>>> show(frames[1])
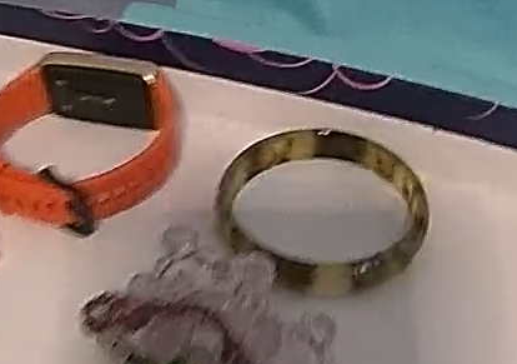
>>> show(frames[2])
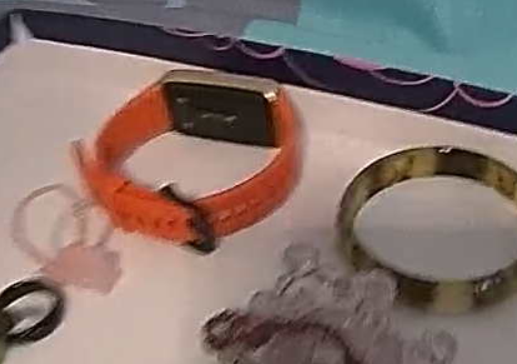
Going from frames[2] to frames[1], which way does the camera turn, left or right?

right

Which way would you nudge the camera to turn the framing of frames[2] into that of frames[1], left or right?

right

